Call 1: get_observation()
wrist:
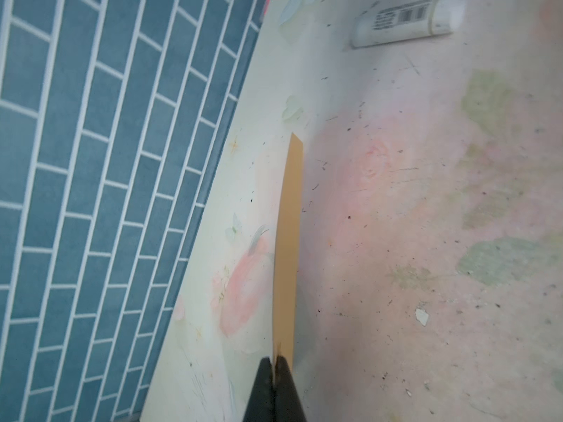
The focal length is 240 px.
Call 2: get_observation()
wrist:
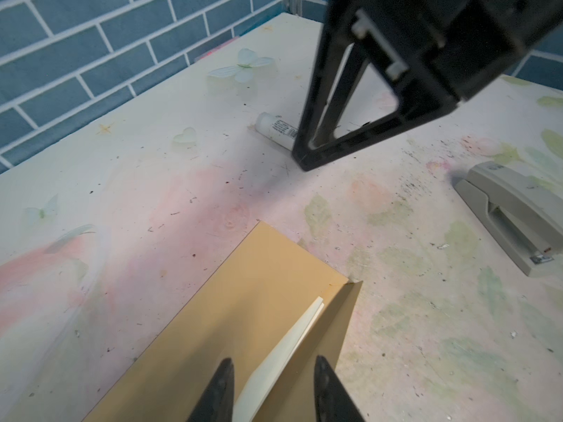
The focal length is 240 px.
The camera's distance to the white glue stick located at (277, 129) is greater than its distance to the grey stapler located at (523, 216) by 4 inches.
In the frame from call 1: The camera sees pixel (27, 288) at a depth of 14 inches.
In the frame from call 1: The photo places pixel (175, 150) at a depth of 18 inches.
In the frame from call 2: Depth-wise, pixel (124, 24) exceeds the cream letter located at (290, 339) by 8 inches.
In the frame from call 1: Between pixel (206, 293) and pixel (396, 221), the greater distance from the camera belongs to pixel (206, 293).
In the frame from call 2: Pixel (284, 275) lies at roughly 9 inches from the camera.
